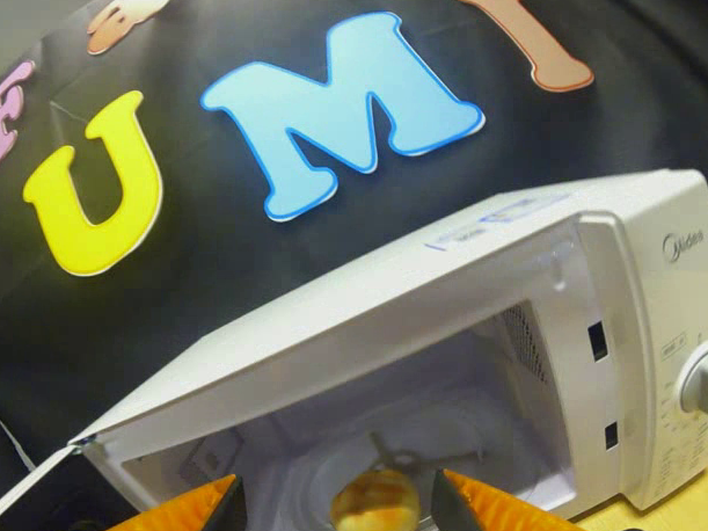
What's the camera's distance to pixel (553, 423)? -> Roughly 18.6 cm from the viewpoint.
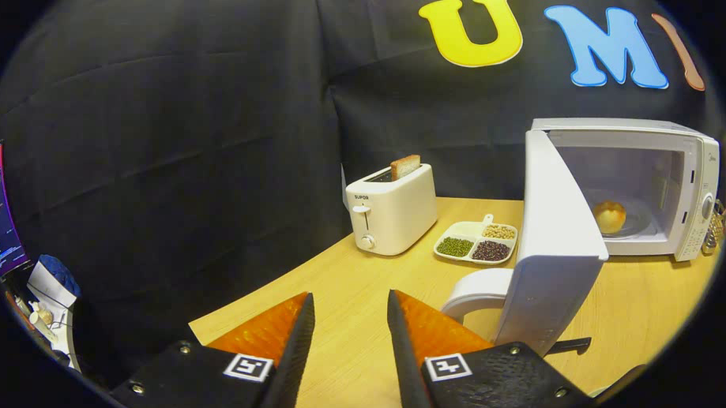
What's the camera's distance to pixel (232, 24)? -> Roughly 56.2 cm from the viewpoint.
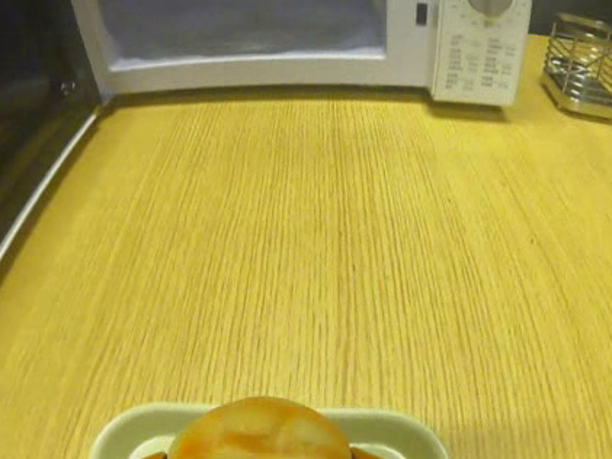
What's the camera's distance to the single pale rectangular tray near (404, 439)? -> Roughly 18.0 cm from the viewpoint.
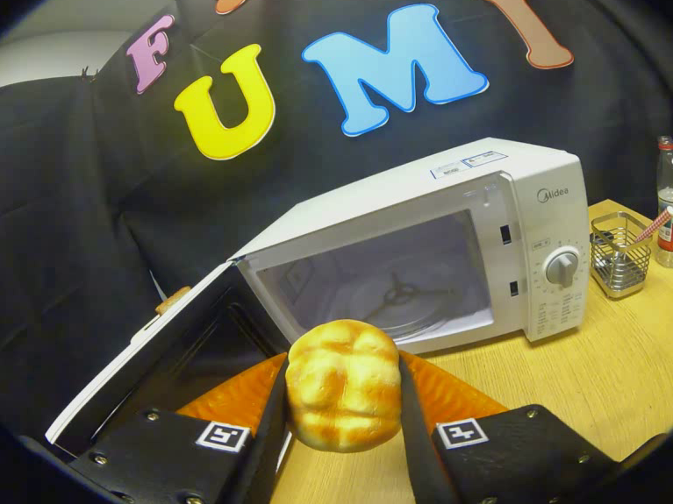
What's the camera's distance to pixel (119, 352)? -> Roughly 66.3 cm from the viewpoint.
